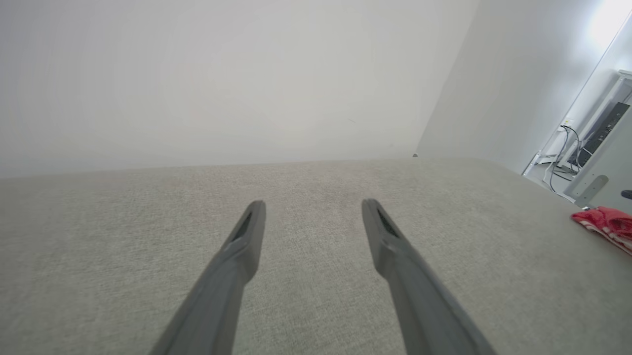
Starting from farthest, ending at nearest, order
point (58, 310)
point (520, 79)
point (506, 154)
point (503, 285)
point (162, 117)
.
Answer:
point (506, 154), point (520, 79), point (162, 117), point (503, 285), point (58, 310)

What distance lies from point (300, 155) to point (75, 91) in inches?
15.74

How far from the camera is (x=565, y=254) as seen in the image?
0.878ft

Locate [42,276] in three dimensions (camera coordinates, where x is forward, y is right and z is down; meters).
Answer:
(0.159, -0.189, 0.075)

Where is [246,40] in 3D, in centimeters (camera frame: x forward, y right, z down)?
(40.4, -11.2, -21.2)

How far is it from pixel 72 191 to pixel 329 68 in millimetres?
438

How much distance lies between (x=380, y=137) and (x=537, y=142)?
971 millimetres

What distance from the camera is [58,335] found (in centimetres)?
13.1

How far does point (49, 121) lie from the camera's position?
1.140ft

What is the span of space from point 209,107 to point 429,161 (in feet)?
1.339

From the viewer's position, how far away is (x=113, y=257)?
181 millimetres

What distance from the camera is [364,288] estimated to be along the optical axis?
7.36 inches

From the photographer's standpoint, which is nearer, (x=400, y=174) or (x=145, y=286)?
(x=145, y=286)

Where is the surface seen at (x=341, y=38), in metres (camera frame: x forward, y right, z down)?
(0.468, 0.052, -0.250)

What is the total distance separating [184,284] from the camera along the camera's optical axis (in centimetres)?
16.9

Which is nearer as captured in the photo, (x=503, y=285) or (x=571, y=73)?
(x=503, y=285)

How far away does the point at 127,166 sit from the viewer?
0.424 meters

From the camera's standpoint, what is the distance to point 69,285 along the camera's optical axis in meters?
0.157

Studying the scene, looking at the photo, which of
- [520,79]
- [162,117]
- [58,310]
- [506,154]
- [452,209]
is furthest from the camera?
[506,154]

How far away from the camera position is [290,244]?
0.214m

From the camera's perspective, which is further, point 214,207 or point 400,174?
point 400,174

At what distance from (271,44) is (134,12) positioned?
0.199m

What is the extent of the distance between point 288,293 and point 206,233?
91 millimetres
